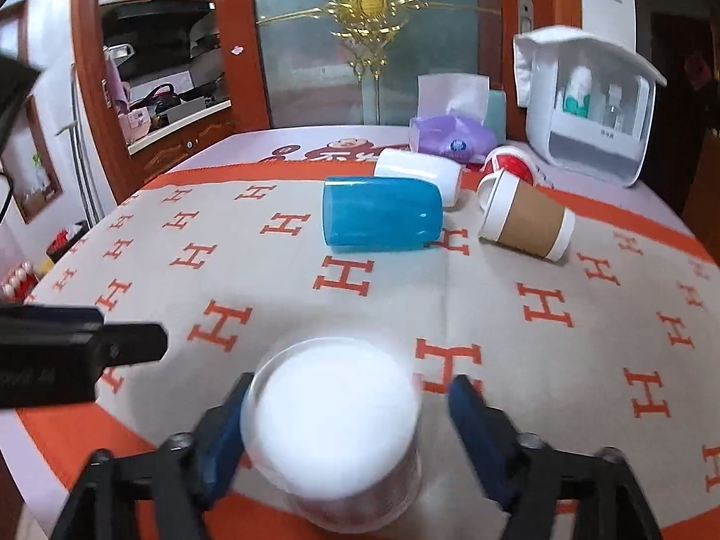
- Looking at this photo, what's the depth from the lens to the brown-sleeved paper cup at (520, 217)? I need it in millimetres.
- About 243 mm from the camera.
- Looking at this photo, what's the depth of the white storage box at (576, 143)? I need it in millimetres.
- About 423 mm from the camera.
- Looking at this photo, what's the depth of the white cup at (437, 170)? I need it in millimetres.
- About 309 mm from the camera.
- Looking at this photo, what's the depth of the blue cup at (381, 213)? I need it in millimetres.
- About 258 mm from the camera.
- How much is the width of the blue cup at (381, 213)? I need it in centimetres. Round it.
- Around 7 cm across.
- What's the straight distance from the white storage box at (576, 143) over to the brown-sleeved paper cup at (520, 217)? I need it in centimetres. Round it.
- Estimated: 41 cm.
